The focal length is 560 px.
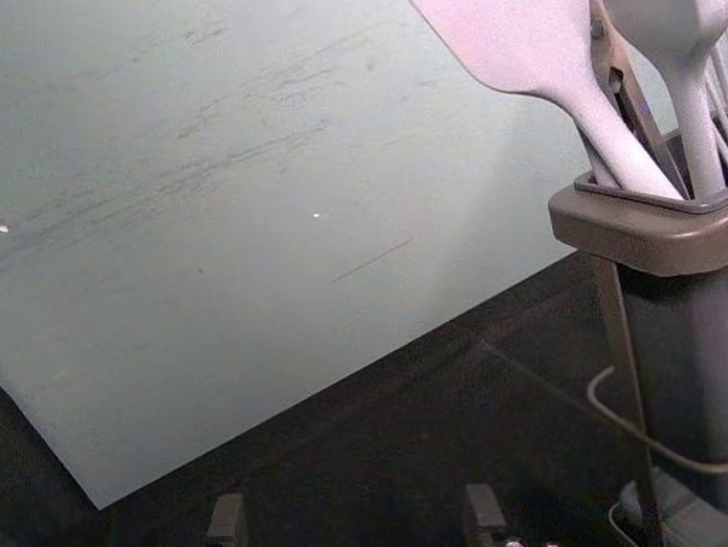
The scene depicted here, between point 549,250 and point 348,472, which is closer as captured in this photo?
point 348,472

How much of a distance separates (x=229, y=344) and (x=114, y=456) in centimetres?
21.1

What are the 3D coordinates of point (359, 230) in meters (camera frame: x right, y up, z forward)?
(-0.006, 0.055, 0.736)

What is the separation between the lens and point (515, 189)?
0.806 m

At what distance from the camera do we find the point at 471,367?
0.398m

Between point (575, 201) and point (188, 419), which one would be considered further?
point (188, 419)

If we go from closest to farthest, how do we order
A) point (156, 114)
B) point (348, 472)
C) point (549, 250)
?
point (348, 472) < point (156, 114) < point (549, 250)

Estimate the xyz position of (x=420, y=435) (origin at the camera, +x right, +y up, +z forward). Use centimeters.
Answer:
(3.6, -10.4, 36.0)

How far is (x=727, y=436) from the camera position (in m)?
0.179

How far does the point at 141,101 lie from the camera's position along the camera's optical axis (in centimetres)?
59.7

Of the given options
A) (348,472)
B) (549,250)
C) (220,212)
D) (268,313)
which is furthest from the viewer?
(549,250)

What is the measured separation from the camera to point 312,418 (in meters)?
0.408

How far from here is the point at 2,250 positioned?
587 mm

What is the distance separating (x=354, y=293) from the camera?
0.758 m

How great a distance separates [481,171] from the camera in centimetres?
77.7

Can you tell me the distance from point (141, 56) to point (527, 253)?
58.1 centimetres

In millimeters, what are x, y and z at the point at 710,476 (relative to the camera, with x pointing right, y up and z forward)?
(116, -68, 191)

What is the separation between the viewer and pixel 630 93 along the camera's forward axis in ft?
0.571

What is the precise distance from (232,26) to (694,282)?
0.580 metres

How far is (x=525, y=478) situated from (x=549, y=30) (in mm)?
241

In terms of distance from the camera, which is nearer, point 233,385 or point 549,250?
point 233,385

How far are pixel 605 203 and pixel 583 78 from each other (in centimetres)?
3.8

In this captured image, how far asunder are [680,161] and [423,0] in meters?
0.099
